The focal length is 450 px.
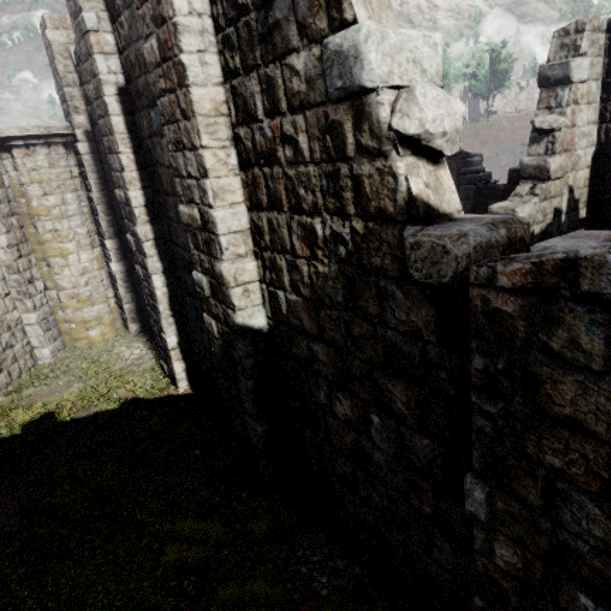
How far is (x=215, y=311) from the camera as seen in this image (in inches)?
260

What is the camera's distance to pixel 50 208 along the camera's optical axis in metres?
13.0

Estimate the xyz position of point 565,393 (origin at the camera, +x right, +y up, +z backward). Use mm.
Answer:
(1321, -450, -2179)

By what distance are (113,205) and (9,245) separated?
8.86ft

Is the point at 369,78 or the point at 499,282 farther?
the point at 369,78

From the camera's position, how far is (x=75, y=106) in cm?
1258

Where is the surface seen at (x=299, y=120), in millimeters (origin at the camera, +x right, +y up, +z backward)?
(-43, 1708, -4217)

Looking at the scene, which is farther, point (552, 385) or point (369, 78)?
point (369, 78)

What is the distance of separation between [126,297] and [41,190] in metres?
3.57

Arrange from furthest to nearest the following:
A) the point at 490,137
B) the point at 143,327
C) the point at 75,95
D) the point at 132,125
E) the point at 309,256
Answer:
1. the point at 490,137
2. the point at 143,327
3. the point at 75,95
4. the point at 132,125
5. the point at 309,256

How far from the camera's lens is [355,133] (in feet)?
11.8

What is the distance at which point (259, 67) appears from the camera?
4.54 meters

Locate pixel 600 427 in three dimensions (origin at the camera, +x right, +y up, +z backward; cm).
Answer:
(143, -59, -206)

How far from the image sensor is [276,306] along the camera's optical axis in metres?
5.77

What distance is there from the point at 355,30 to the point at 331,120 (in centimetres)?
73

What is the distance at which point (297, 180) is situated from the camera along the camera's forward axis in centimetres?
452

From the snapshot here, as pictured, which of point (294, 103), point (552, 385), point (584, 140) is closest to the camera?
point (552, 385)

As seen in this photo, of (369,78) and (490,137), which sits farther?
(490,137)

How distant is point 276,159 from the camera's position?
4.76 metres

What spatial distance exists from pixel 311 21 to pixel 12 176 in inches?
472

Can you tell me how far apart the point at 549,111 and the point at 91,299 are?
43.1 feet

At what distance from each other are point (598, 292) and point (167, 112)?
5574mm

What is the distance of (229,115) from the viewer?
211 inches
